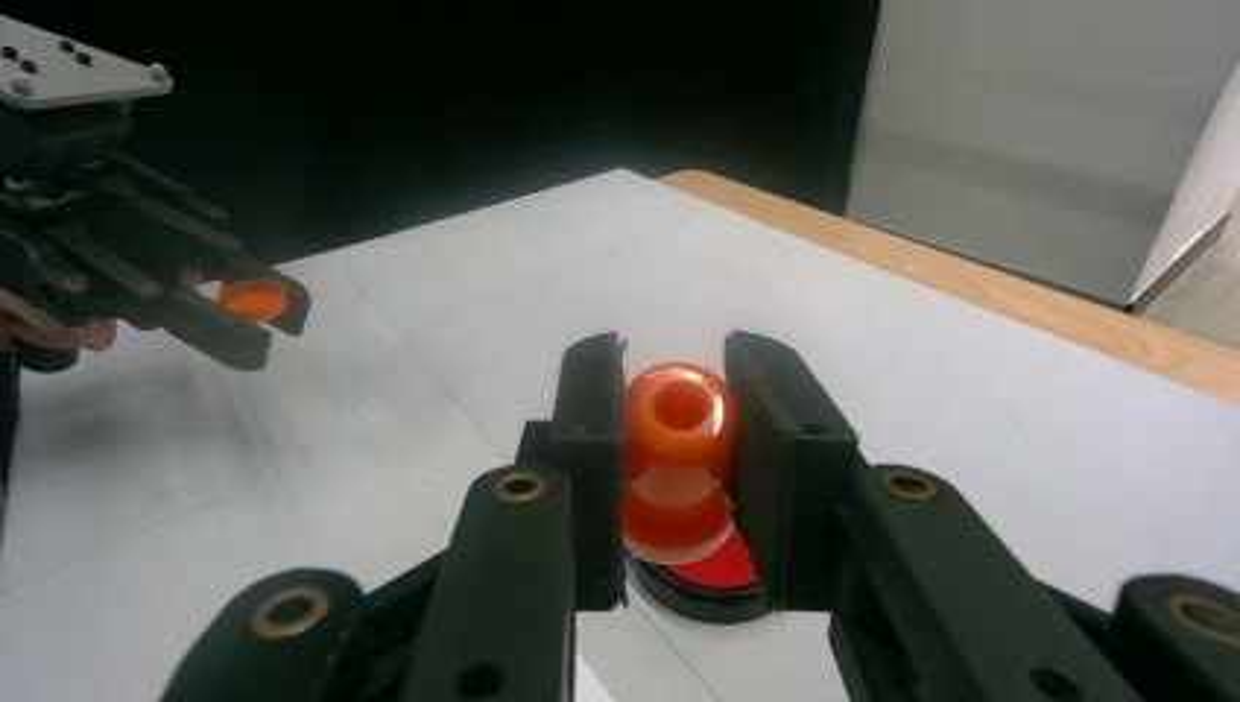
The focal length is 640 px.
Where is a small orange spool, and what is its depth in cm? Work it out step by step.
Position in the image: (682, 402)
Opposite edges: (678, 563), (684, 364)
Size in the image = sqrt((684 - 678)^2 + (563 - 364)^2) = 199 px
Real size ≈ 3.0 cm
Depth = focal length * real size / size in the image = 640 * 3.0 / 199 = 9.6 cm
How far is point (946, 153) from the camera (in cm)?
159.5
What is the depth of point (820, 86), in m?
1.53
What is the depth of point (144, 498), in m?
0.29
